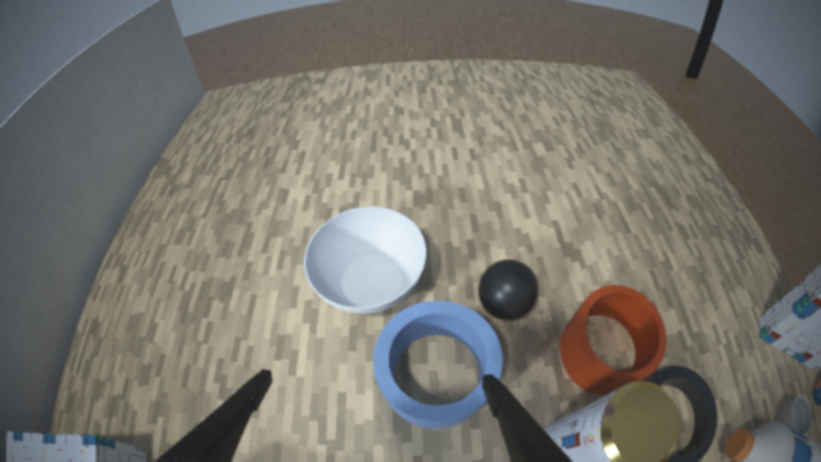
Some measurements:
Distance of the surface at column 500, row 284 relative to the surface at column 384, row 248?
13.4 centimeters

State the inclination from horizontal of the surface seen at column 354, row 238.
58°

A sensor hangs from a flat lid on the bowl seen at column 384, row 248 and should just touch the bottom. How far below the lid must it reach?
4.8 centimeters

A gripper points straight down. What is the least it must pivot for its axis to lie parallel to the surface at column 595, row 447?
0°

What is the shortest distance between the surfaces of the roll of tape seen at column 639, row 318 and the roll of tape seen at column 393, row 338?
6.7 centimeters

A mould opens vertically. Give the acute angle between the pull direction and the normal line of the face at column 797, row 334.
90°

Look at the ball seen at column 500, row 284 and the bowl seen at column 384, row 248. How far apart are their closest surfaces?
5.3 centimeters

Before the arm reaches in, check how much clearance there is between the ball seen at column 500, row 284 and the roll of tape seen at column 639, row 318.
3.8 centimeters

